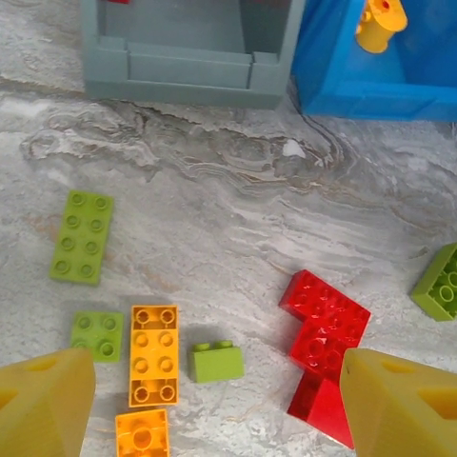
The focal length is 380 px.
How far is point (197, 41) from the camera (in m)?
0.345
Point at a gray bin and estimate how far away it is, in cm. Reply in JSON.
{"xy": [247, 42], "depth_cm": 34.6}
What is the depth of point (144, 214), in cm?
29.0
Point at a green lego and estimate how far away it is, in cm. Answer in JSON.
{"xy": [441, 292], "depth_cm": 31.5}
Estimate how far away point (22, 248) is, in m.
0.263
